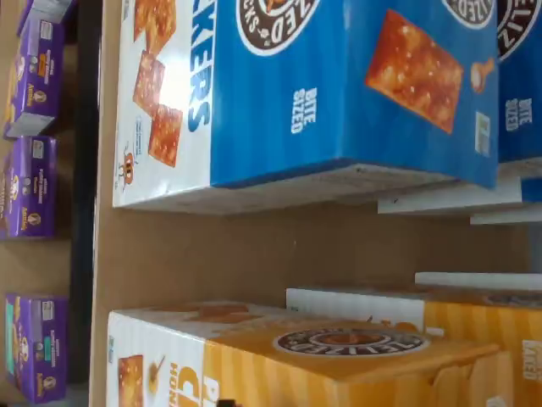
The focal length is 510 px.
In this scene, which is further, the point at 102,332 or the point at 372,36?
the point at 102,332

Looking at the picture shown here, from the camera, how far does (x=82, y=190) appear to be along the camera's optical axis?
1.134 ft

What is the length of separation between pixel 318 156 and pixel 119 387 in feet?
0.65

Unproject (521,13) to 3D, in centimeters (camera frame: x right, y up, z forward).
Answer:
(10.8, 8.8, 22.7)

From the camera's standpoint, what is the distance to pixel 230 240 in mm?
362

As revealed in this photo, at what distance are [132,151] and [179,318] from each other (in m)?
0.10

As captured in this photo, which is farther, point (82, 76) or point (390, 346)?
point (82, 76)

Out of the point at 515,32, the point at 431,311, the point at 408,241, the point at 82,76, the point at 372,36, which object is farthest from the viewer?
the point at 408,241

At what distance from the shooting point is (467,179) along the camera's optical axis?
0.534 feet

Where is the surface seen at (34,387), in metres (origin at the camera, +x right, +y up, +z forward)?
(-0.332, -0.237, 0.699)

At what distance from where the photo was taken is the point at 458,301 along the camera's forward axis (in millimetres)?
263

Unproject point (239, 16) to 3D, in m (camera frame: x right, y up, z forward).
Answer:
(-0.015, 0.075, 0.198)

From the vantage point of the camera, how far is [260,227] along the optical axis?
0.38 m

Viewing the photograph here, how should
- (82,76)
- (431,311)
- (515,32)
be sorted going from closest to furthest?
(515,32), (431,311), (82,76)

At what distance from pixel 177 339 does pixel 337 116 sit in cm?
12.7

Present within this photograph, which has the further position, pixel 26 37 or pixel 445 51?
pixel 26 37

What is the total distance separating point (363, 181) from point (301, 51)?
0.167 ft

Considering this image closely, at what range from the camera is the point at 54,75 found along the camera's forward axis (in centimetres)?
74.0

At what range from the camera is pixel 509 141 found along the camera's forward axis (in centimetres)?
22.8

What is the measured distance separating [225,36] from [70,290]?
232 millimetres

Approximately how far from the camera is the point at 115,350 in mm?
289

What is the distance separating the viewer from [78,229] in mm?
348

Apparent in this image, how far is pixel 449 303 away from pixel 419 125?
13.8 centimetres
